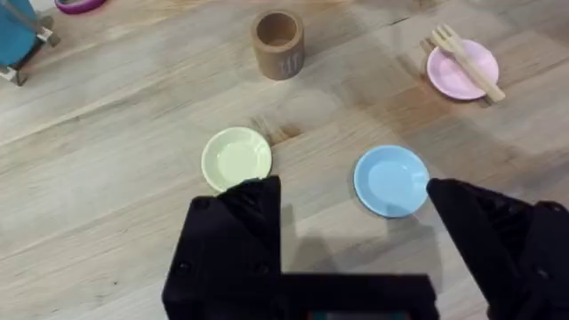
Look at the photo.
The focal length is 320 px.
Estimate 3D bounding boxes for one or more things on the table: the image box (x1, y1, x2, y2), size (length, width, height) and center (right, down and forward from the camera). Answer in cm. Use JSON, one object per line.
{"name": "wooden cup", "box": [251, 10, 305, 80], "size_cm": [5.8, 5.5, 5.7], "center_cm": [-0.6, -13.1, 38.1]}

